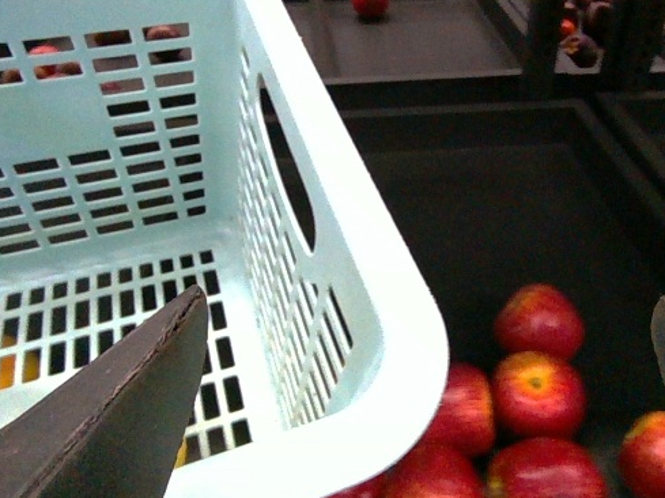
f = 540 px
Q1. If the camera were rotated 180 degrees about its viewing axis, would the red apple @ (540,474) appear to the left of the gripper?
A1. yes

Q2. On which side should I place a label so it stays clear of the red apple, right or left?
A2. left

